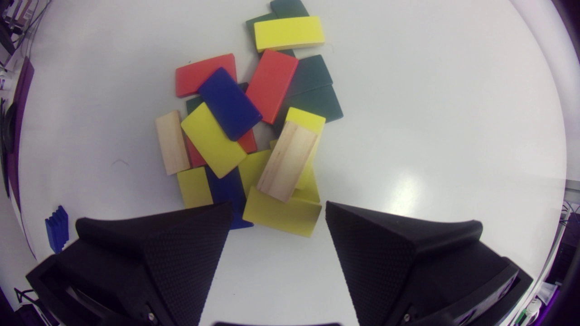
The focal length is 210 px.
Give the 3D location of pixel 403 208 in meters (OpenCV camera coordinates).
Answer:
(0.083, 0.038, 0.122)

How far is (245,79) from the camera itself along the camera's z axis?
0.124 meters

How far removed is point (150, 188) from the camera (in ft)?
0.416

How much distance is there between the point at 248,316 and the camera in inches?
4.97

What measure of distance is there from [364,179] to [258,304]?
0.121 meters

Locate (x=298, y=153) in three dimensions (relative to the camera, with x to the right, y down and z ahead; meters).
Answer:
(0.008, 0.000, 0.108)

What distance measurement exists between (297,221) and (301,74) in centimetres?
8.6

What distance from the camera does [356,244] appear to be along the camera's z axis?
81mm

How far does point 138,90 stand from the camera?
0.415 feet

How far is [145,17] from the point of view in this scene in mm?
126

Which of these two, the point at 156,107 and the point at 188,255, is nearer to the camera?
the point at 188,255

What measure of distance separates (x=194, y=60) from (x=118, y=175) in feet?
0.358

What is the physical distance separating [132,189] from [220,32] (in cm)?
13.4

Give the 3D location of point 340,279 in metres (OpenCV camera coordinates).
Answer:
(0.041, 0.090, 0.124)

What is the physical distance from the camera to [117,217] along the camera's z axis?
0.423 ft

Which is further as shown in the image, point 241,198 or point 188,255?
point 241,198

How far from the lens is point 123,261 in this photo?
1.49 inches

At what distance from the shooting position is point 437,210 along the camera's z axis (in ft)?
0.396

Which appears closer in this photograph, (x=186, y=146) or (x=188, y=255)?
(x=188, y=255)

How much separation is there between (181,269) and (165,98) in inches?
4.45

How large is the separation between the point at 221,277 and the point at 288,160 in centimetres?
10.0
